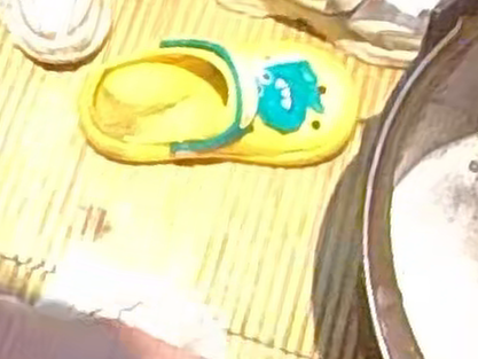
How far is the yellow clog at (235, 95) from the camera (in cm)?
53.8
